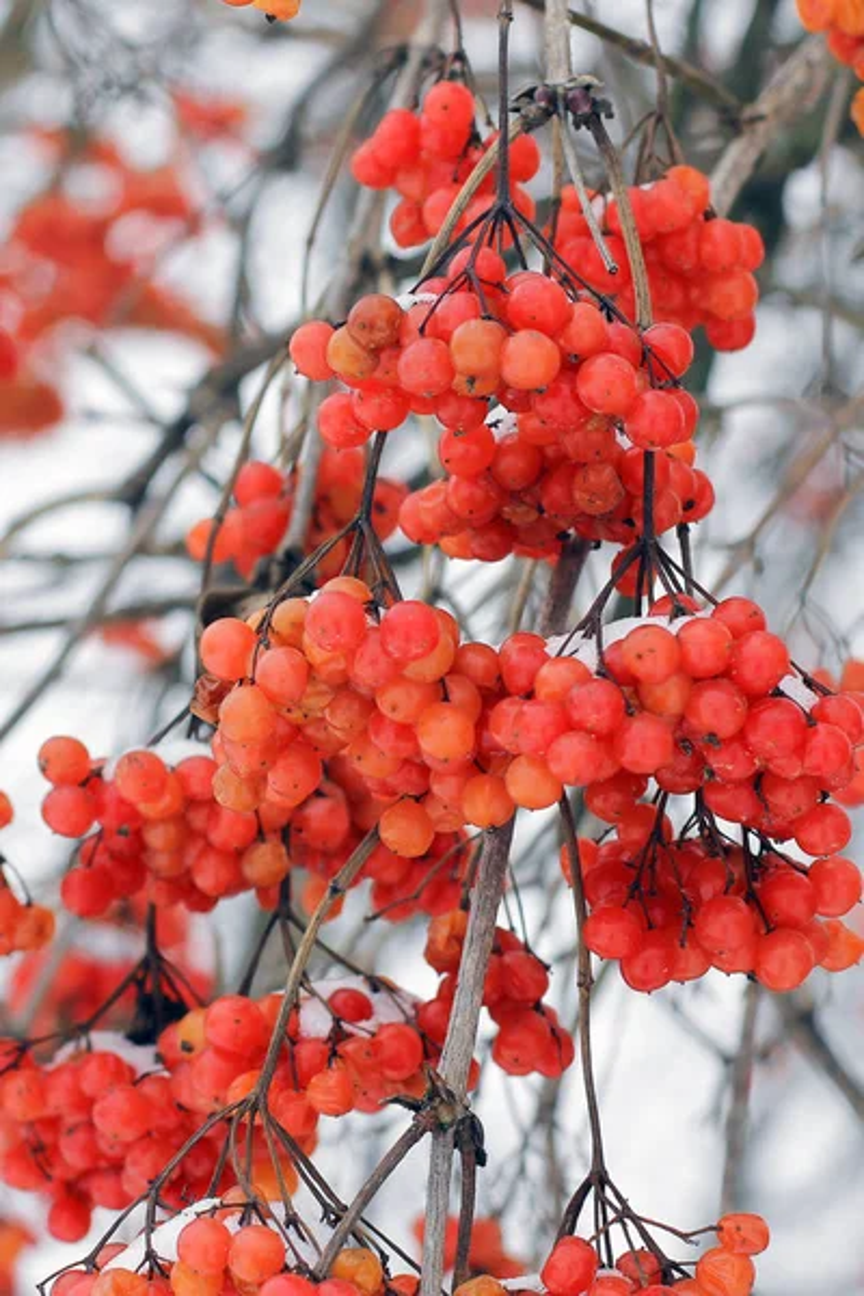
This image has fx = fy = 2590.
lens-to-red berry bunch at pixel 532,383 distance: 17.8 inches.
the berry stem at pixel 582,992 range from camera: 19.1 inches.
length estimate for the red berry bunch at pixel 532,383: 3.1 inches.
